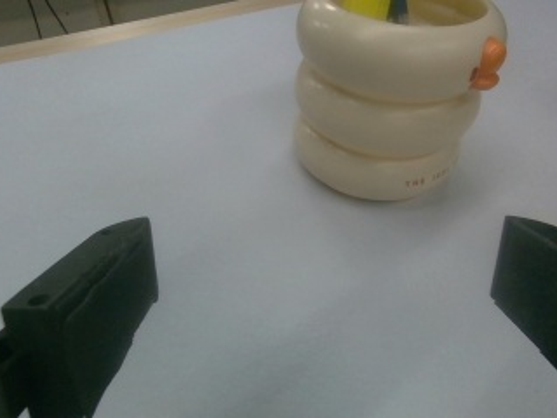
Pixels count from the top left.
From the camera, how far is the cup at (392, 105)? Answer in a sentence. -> It's 17.5 cm away.
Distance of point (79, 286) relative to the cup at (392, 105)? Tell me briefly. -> Roughly 15.3 cm.
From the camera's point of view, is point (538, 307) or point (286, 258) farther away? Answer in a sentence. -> That's point (286, 258).
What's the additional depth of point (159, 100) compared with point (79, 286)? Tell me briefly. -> 23.2 cm.
